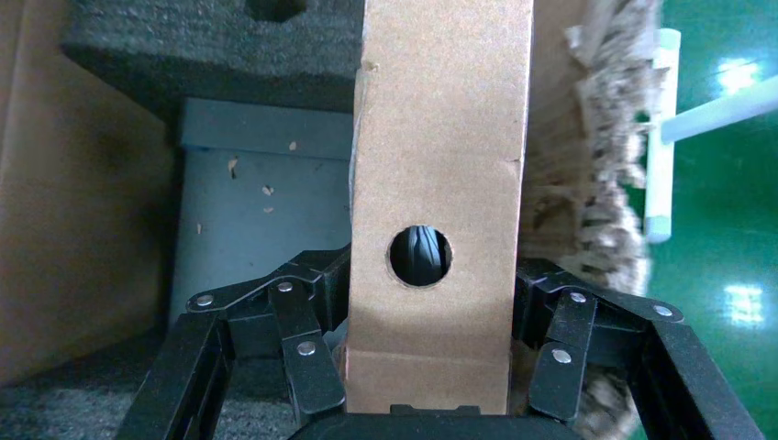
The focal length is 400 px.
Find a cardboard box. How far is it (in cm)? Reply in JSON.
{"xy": [444, 86], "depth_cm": 11.9}
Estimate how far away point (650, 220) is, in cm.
105.0
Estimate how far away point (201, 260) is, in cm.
35.4
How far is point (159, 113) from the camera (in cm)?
34.3
